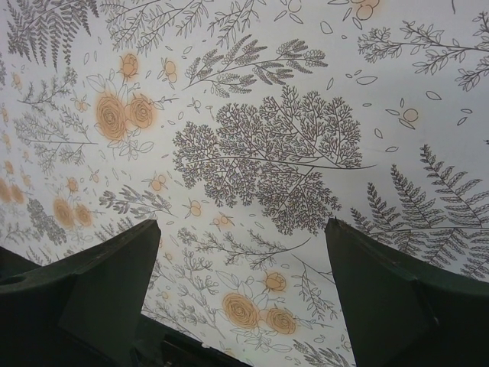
Prompt: How far forward, along the gripper's axis, is the flowery table cover at (240, 122) from the tips of the jaws?
Response: ~9.7 centimetres

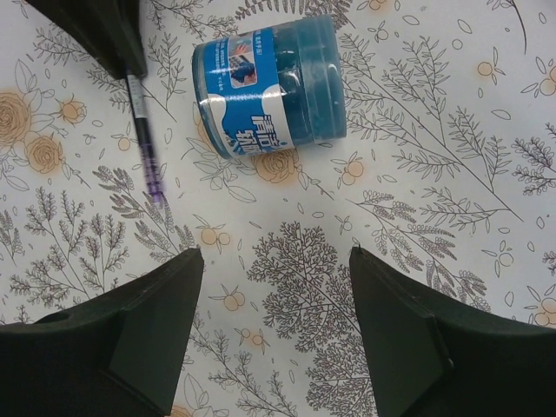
Prompt: How far forward, along the gripper's axis, is the blue jar at (269, 87) from the tips of the jaws?
Response: ~6.6 centimetres

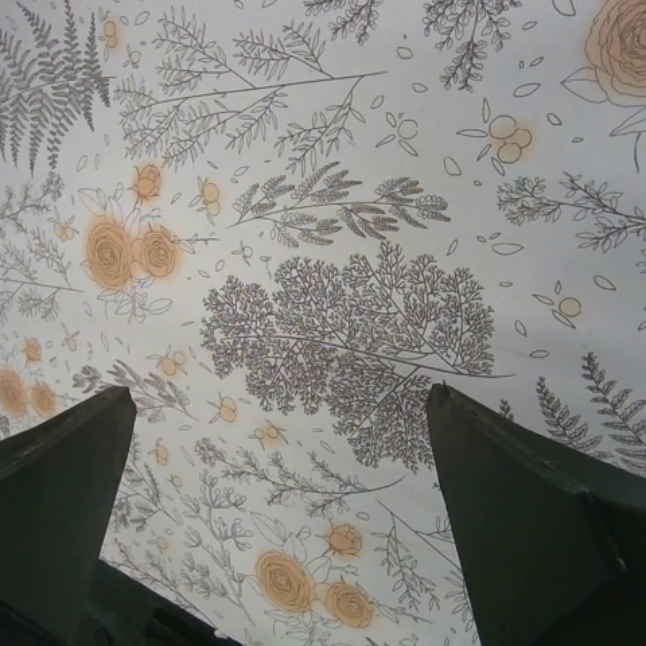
Prompt: How far forward, along the gripper's axis, is the flowery table cover at (273, 216) from the tips of the jaws?
Response: ~12.6 centimetres

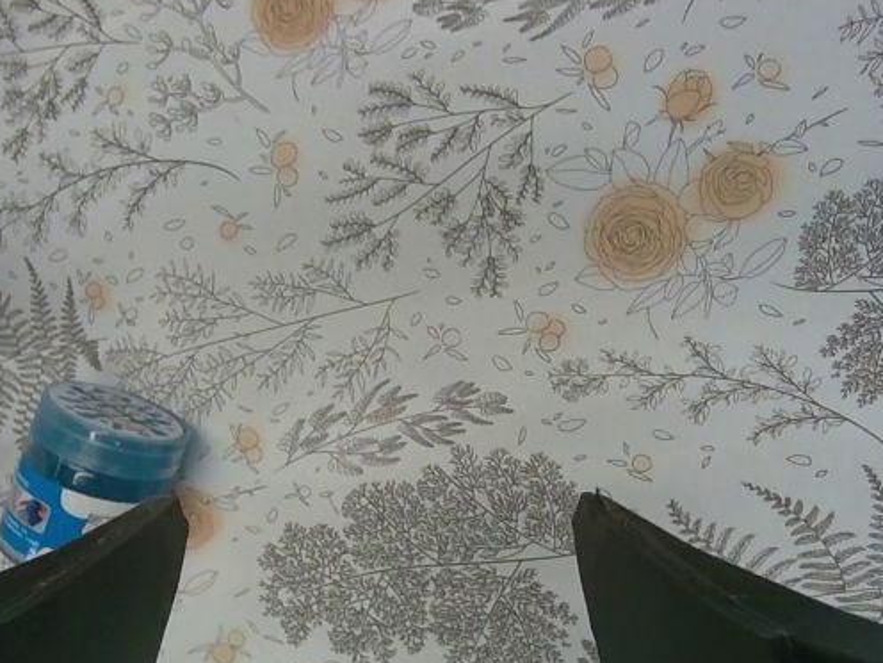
Prompt: How far forward, along the gripper's axis, is the jar at (105, 448) from the tips of the jaws?
Response: ~8.9 centimetres

